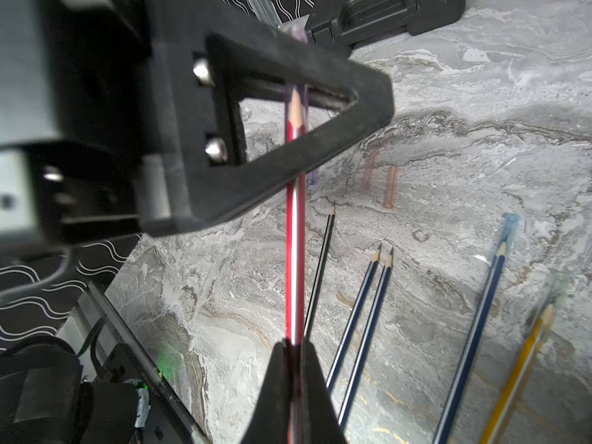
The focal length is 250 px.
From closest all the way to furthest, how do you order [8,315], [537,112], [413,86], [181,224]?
1. [181,224]
2. [537,112]
3. [413,86]
4. [8,315]

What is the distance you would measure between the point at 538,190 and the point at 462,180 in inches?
2.21

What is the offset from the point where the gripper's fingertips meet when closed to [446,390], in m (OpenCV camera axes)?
(0.106, 0.064, 0.082)

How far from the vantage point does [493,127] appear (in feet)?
0.82

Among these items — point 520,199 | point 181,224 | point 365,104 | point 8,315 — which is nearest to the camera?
point 181,224

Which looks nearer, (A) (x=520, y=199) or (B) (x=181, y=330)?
(A) (x=520, y=199)

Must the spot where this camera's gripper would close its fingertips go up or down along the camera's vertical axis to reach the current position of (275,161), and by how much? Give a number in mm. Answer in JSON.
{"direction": "up", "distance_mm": 67}

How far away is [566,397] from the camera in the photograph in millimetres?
151

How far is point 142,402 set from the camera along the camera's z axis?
0.28 meters

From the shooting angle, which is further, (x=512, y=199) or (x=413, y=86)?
(x=413, y=86)

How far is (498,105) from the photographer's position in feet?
0.84

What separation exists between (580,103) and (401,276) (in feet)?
0.72

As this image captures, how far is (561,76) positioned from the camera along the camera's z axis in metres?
0.24

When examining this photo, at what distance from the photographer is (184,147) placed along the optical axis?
69 mm

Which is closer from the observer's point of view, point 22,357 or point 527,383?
point 527,383

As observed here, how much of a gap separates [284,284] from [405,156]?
0.638 feet

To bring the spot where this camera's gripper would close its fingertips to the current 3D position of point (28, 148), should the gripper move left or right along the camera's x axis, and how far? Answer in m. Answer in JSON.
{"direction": "left", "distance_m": 0.058}

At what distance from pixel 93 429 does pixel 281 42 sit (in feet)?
1.11

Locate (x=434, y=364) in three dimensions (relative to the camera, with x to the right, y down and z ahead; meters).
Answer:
(0.105, 0.100, 0.188)

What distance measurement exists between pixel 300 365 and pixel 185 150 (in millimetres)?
74

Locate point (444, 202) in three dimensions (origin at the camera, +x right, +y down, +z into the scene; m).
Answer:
(0.145, -0.018, 0.238)

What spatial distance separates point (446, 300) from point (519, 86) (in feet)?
0.76

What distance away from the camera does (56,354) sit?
0.24 meters

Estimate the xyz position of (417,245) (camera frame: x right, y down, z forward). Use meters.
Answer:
(0.115, 0.020, 0.233)

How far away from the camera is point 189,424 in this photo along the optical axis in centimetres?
26.0

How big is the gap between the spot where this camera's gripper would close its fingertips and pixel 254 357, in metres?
0.19

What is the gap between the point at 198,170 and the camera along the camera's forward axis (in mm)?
70
